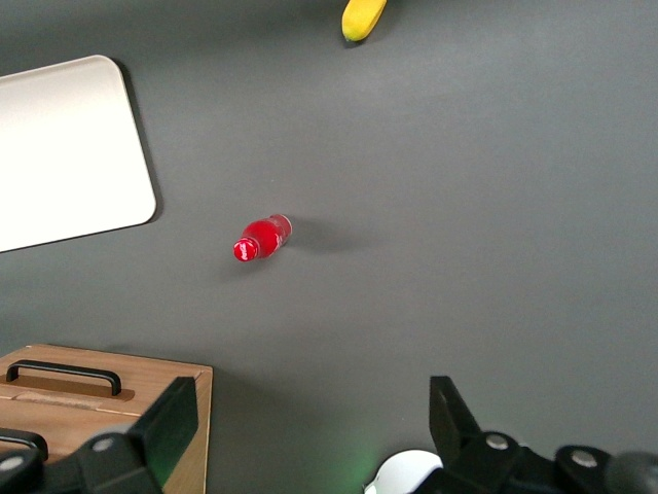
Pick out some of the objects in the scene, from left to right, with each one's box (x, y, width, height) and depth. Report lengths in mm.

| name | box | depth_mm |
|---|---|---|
| white tray | [0, 56, 156, 196] | 642 |
| wooden drawer box | [0, 345, 213, 149] | 523 |
| red bottle | [233, 214, 59, 47] | 494 |

